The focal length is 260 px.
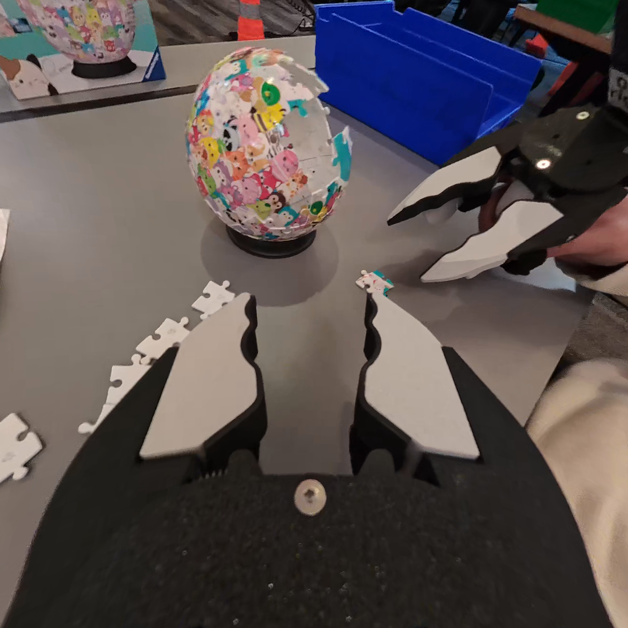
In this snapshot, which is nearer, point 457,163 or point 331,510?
point 331,510

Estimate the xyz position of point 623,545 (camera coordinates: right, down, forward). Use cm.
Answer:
(20.9, 15.6, 17.8)

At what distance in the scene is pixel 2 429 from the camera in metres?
0.153

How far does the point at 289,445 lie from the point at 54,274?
0.229 meters

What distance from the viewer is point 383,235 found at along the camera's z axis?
0.293 m

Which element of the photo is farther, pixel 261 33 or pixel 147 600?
pixel 261 33

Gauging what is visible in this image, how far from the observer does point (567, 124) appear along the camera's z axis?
0.599 feet

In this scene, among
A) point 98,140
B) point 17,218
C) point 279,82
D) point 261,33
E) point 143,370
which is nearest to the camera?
point 279,82

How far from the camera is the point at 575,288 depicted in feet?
0.958

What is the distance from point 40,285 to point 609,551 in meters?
0.451

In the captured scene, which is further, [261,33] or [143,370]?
[261,33]

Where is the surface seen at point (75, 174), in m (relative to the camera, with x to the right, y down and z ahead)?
(-0.248, -0.144, 0.273)

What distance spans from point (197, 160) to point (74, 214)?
0.159m

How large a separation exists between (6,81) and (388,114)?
0.484 metres

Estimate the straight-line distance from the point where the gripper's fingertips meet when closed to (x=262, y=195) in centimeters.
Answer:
8.3

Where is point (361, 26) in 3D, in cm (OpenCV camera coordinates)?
(6.2, -37.5, 34.4)

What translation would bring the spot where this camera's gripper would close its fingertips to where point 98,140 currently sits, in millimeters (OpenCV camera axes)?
(-250, -192, 164)

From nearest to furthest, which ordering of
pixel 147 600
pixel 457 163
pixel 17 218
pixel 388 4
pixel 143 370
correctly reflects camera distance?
pixel 147 600 → pixel 143 370 → pixel 457 163 → pixel 17 218 → pixel 388 4

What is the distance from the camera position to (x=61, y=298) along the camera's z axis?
20.2 cm

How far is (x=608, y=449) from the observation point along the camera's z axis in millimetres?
212

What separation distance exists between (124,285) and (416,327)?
8.95 inches

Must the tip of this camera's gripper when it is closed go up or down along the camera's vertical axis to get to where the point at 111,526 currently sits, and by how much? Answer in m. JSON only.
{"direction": "down", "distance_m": 0.049}

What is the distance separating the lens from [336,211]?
304mm

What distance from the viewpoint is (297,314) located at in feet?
0.737

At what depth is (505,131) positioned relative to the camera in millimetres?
204

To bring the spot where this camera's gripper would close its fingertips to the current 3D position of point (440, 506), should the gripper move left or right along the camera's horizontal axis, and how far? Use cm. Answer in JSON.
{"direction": "right", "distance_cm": 2.4}

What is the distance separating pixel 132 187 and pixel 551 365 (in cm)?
44.0
